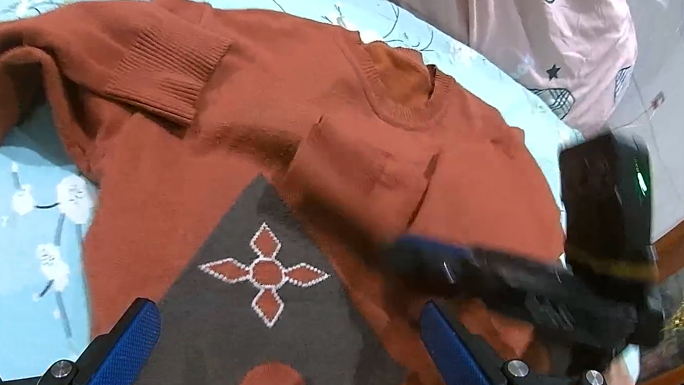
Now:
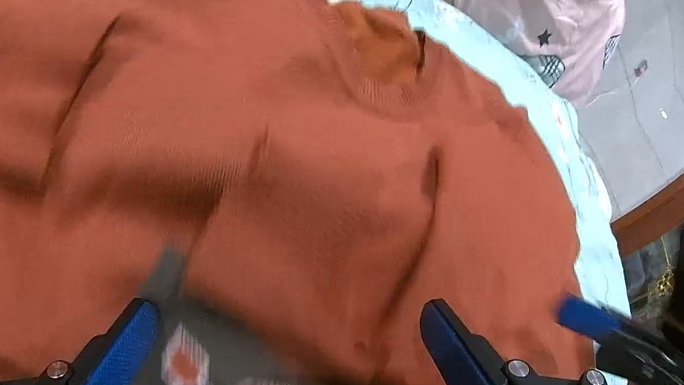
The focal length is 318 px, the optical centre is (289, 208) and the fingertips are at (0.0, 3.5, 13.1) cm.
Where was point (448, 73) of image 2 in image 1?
[453, 99]
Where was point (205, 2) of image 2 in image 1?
[277, 37]
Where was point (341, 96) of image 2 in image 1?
[369, 110]
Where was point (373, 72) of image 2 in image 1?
[393, 95]
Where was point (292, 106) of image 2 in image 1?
[336, 110]
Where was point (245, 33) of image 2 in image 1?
[305, 62]
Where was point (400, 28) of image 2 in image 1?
[415, 64]
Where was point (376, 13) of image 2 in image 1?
[397, 52]
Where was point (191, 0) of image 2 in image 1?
[269, 35]
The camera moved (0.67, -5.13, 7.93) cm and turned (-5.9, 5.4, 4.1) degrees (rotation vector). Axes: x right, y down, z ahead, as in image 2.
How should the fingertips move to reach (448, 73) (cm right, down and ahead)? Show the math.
Match in image 1: (453, 99)
Lens distortion: too large to triangulate
Depth by eye ≈ 26.0 cm
Right of the camera ≈ 15.4 cm
Down from the camera ≈ -13.1 cm
Offset = (right, down, depth) - fingertips = (15.4, -13.1, 26.0) - (0.0, 3.5, 13.1) = (15.4, -16.6, 12.9) cm
Between the fingers? no
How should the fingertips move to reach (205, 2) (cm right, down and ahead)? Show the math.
Match in image 1: (277, 37)
Lens distortion: too large to triangulate
Depth by eye ≈ 16.0 cm
Right of the camera ≈ -5.2 cm
Down from the camera ≈ -12.6 cm
Offset = (right, down, depth) - fingertips = (-5.2, -12.6, 16.0) - (0.0, 3.5, 13.1) = (-5.2, -16.1, 2.9) cm
Between the fingers? no
